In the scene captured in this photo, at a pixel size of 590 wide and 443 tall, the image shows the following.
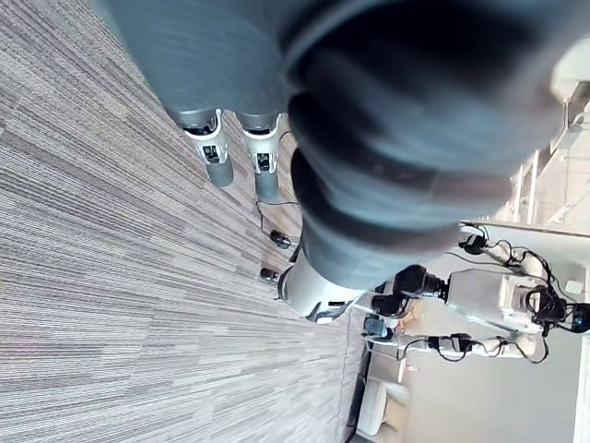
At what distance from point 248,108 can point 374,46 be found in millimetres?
72

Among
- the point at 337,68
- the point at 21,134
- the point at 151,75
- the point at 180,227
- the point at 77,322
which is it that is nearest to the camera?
the point at 337,68

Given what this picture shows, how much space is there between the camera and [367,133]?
2.66 inches

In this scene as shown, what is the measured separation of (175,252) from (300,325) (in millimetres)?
1393

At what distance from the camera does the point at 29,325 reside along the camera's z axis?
1.966 ft

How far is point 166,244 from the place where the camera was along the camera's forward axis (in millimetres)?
863

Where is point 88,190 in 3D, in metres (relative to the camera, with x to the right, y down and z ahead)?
(-0.494, -0.091, 0.643)

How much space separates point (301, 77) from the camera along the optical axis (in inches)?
2.97

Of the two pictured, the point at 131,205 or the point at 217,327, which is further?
the point at 217,327

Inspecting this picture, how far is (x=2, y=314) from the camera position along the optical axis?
0.552m

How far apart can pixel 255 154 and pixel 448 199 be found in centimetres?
16.3

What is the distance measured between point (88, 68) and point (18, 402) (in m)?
0.744

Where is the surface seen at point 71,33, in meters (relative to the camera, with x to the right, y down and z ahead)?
(-0.464, -0.394, 0.554)

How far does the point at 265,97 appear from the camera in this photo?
10.7 cm

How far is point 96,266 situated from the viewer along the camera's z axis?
0.696 m

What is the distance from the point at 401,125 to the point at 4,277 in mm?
786

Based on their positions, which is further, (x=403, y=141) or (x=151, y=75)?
(x=151, y=75)

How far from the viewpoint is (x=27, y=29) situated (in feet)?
1.619

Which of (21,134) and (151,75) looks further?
(21,134)

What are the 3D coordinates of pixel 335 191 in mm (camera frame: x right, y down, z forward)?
(10, -12, 84)

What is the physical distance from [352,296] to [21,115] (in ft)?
2.295

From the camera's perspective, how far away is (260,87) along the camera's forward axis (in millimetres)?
101

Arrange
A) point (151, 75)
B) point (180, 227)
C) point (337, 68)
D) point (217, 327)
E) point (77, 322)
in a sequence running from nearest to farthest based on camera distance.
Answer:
point (337, 68) < point (151, 75) < point (77, 322) < point (180, 227) < point (217, 327)
